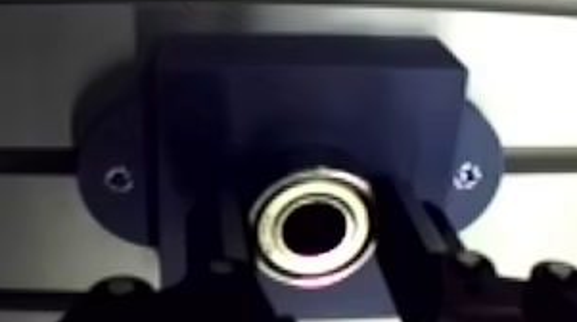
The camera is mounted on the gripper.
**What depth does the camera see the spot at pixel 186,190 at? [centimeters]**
17.7 cm

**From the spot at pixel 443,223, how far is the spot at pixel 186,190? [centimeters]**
6.2 cm

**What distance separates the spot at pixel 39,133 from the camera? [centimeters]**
19.2 cm

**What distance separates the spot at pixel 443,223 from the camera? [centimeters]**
16.9 cm

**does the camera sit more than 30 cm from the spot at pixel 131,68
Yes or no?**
No

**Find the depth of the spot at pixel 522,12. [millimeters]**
196 mm

